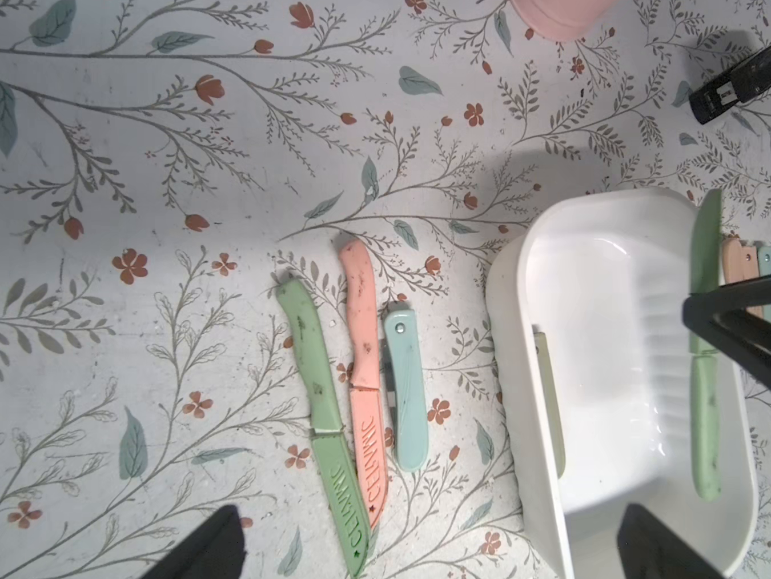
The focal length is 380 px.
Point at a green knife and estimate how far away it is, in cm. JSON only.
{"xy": [309, 347], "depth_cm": 22.4}
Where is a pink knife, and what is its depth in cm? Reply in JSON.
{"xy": [366, 404], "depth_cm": 23.9}
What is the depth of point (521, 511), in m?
0.276
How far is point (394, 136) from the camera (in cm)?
25.9
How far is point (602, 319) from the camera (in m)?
0.304
